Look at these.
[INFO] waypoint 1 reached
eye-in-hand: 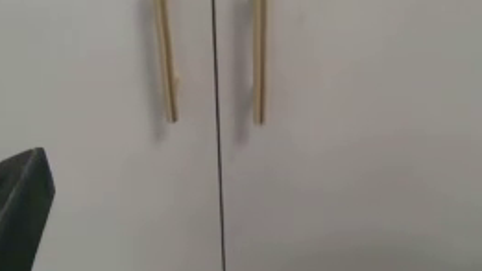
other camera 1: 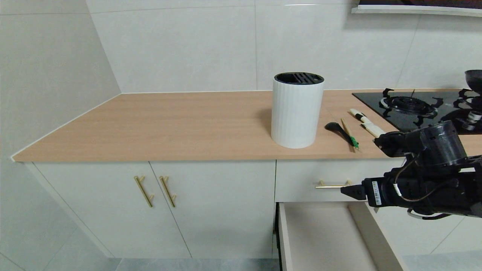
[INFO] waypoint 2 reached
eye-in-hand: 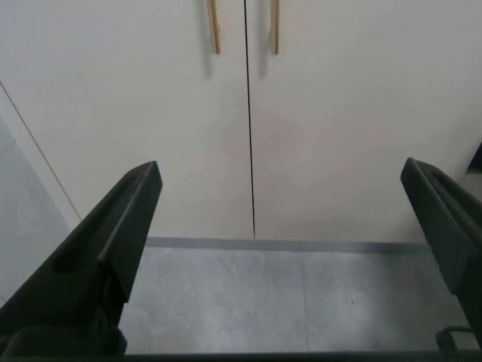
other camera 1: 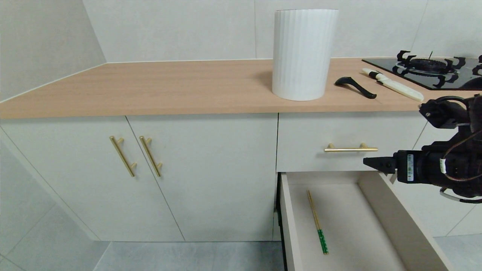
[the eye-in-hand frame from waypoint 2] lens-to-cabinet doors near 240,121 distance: 0.549 m
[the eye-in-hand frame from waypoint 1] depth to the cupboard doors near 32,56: 0.544 m
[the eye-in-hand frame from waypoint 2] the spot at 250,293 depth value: 0.783 m
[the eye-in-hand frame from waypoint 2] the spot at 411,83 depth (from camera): 0.481 m
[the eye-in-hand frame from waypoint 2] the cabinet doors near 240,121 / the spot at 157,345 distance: 0.515 m
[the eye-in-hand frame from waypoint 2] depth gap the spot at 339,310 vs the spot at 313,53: 0.280 m
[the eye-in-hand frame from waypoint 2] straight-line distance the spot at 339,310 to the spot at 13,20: 0.803 m
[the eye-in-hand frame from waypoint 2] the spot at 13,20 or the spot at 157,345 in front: the spot at 13,20
